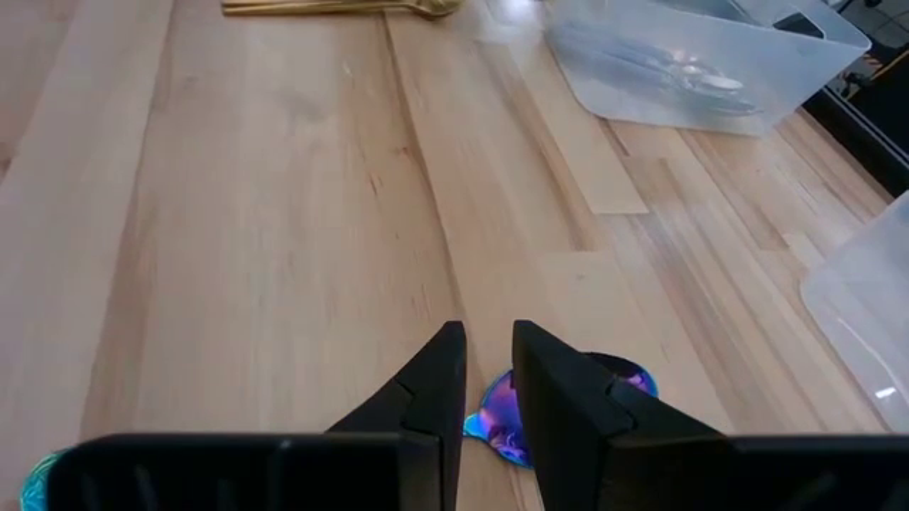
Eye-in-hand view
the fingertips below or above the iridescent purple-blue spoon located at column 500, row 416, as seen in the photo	above
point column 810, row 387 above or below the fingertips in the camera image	below
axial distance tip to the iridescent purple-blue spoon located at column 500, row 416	0.05m
